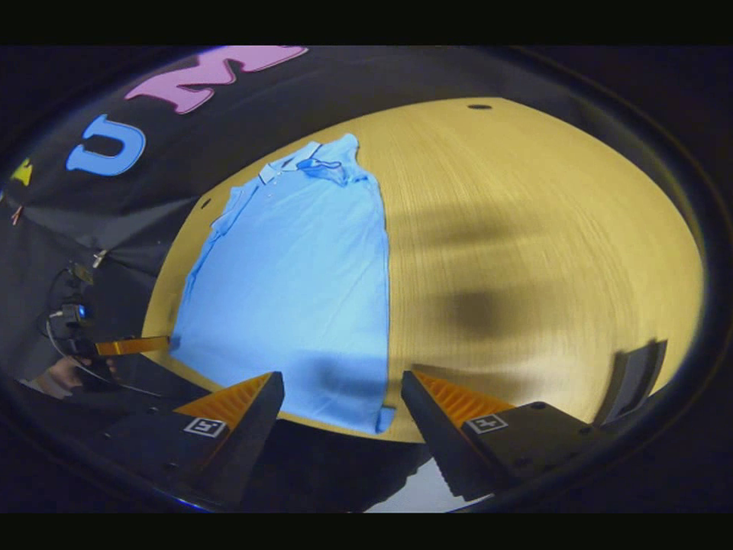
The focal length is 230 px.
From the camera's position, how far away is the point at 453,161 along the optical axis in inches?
9.81

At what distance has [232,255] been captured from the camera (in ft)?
1.109

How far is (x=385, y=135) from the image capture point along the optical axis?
34.4cm

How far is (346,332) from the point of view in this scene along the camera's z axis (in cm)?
20.0

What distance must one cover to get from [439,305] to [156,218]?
1005 millimetres

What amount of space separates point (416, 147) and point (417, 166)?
2.39 inches

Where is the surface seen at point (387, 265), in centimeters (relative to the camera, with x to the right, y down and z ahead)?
(2.0, -1.0, 21.6)

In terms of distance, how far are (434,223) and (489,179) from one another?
0.106 meters

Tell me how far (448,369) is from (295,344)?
0.148m

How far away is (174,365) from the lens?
28.5 cm

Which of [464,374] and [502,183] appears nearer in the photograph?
[464,374]

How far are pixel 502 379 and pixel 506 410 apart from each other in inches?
3.05

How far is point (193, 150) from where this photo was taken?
47.0cm

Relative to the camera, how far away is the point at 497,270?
174mm

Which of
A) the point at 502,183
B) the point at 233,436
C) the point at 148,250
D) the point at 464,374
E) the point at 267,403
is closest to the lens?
the point at 233,436

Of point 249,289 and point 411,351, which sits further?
point 249,289

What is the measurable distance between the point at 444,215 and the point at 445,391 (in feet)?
0.600

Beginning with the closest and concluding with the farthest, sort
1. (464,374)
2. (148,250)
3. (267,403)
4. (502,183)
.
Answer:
(267,403), (464,374), (502,183), (148,250)

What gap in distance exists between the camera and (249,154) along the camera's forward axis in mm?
566

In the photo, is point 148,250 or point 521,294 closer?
point 521,294

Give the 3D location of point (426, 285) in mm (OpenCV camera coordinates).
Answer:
(52, 9, 194)

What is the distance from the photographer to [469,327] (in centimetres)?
16.4

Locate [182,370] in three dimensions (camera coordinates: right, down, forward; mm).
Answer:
(-322, 186, 271)
